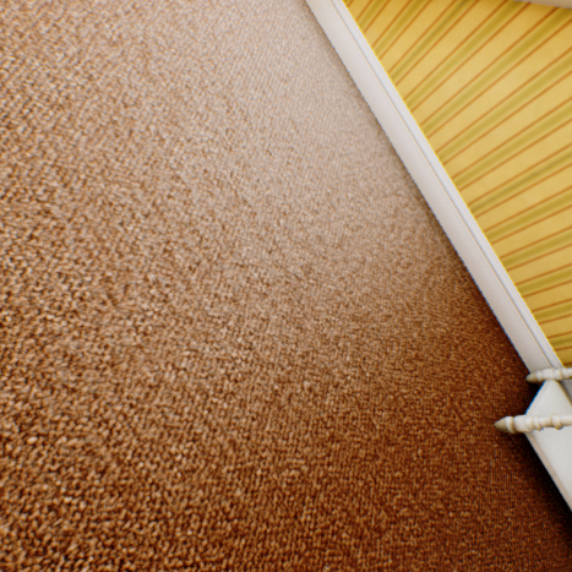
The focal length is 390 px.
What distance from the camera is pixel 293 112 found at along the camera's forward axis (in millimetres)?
1956

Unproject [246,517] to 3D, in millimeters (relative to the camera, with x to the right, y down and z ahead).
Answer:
(-120, 699, 1108)

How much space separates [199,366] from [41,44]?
1205mm

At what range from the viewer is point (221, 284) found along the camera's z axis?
1.37m

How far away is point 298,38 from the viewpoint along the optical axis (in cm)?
221

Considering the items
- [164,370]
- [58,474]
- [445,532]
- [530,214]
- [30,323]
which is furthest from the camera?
[530,214]

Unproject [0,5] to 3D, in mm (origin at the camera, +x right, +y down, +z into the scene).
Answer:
(-944, -914, 1315)

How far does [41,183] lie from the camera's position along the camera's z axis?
3.80ft

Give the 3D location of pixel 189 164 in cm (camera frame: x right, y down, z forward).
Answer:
(-37, -45, 149)

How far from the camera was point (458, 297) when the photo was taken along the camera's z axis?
7.04ft

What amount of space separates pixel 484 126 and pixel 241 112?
115 cm

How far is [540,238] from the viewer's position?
2.01 metres

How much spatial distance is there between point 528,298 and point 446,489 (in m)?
1.11

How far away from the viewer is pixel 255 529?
1.11m

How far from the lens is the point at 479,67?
195 centimetres

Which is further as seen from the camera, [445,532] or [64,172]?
[445,532]

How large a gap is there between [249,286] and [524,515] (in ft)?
5.44

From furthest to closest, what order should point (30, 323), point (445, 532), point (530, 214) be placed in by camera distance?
point (530, 214) → point (445, 532) → point (30, 323)

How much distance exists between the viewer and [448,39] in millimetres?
1997

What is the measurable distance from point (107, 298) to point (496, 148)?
1877mm

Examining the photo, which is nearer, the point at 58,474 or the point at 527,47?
the point at 58,474

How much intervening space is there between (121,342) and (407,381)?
46.8 inches
